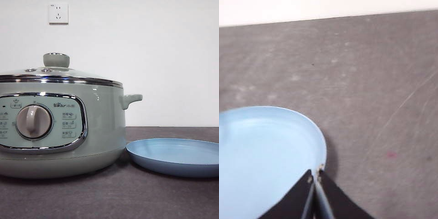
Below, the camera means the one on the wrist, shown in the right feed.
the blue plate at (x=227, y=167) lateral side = left
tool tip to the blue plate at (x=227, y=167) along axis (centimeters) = 15.5
